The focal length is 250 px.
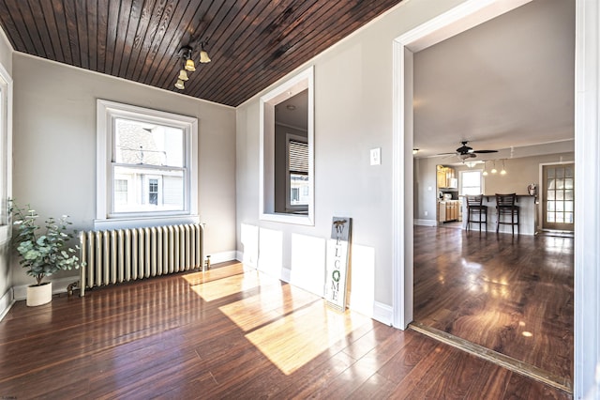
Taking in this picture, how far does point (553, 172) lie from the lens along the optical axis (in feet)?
24.2

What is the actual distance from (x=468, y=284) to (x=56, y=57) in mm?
5371

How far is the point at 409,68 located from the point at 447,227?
7975 mm

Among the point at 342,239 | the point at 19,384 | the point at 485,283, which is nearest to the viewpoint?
the point at 19,384

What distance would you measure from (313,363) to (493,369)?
1110mm

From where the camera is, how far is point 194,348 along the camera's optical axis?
1.79 m

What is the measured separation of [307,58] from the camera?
279 cm

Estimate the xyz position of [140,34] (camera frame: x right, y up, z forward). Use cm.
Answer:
(-150, 156, 235)

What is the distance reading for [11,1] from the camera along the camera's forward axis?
1924 mm

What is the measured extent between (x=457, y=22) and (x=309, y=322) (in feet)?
8.31

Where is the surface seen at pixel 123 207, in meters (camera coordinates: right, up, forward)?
(-2.35, -0.11, 3.34)

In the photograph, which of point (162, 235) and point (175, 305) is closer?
point (175, 305)

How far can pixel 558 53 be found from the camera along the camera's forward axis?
106 inches

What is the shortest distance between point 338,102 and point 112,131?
2923mm

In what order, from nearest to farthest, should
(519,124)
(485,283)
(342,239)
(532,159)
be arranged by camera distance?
(342,239), (485,283), (519,124), (532,159)

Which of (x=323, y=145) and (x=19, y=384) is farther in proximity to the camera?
(x=323, y=145)

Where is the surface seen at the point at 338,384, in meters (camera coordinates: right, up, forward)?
(0.22, -1.05, 1.43)

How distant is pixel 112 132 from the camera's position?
10.7 feet

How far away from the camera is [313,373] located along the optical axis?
153 centimetres

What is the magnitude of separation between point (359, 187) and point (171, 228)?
8.51 ft

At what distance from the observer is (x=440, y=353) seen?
171 cm

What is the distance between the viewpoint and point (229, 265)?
397 centimetres

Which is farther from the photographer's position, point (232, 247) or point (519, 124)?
point (519, 124)
